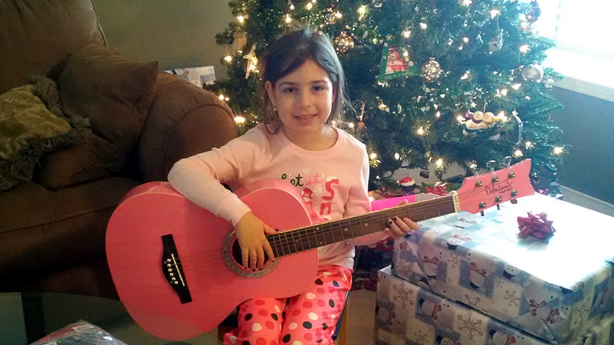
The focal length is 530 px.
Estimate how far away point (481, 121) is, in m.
1.886
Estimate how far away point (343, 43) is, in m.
1.904
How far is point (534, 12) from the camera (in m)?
1.937
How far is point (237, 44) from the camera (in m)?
1.976
